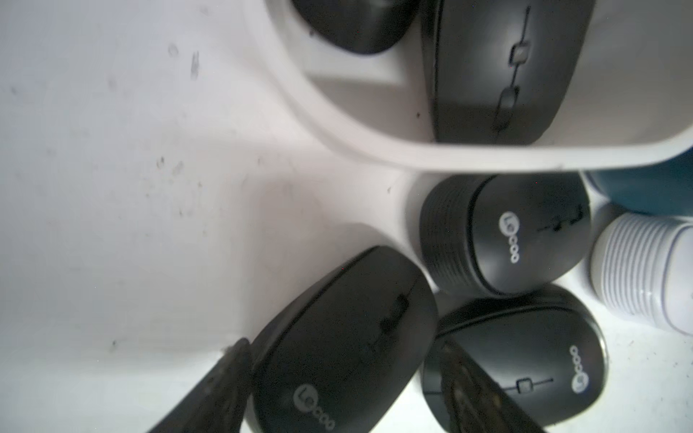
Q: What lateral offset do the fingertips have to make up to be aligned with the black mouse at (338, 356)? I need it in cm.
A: My estimate is 0.3 cm left.
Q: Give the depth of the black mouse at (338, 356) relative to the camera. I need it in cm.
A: It's roughly 9.3 cm from the lens.
